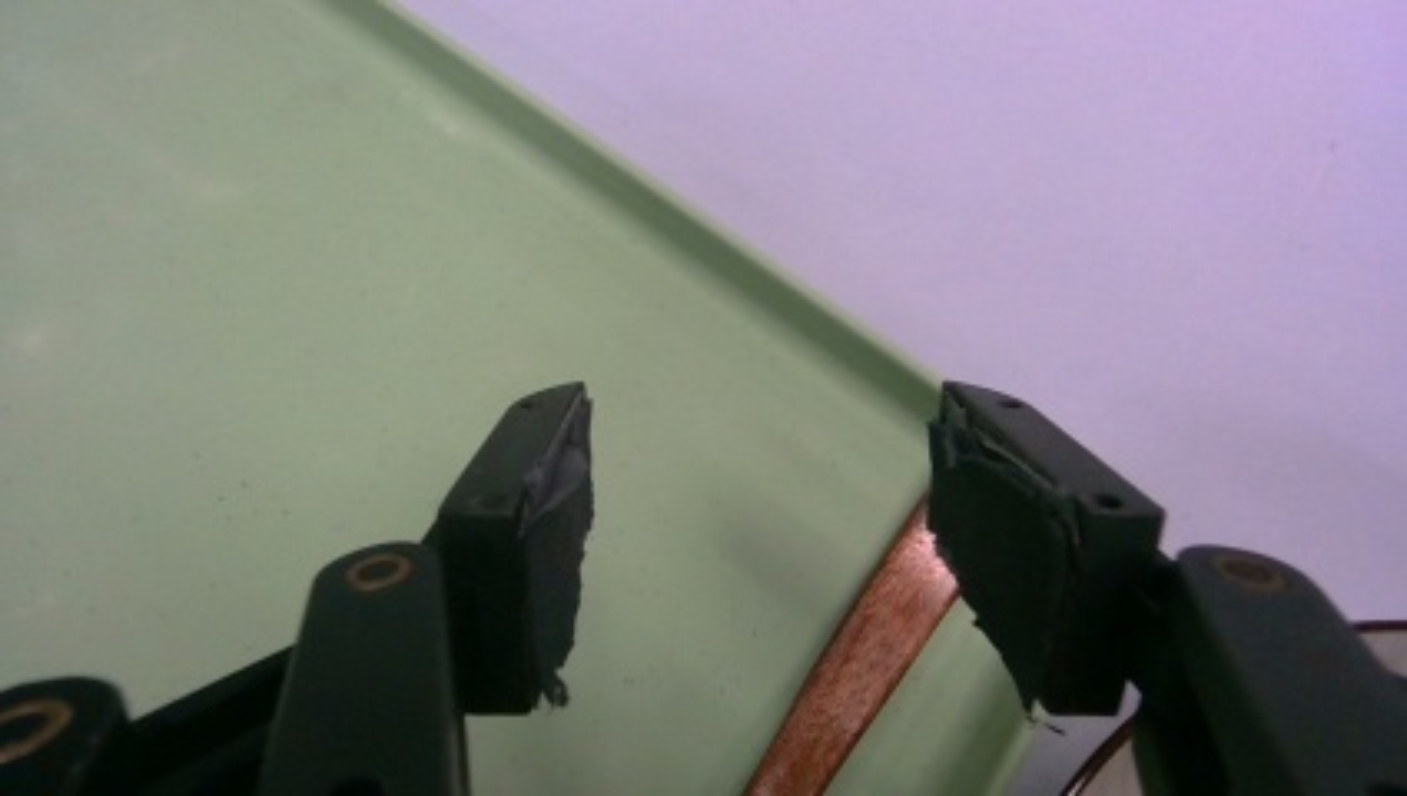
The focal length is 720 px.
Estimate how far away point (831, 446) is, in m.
0.15
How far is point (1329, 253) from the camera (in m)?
0.18
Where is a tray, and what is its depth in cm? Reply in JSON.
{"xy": [330, 250], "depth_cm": 16.4}
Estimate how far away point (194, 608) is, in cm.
13.4
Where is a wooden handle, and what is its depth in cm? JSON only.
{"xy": [907, 601], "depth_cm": 13.8}
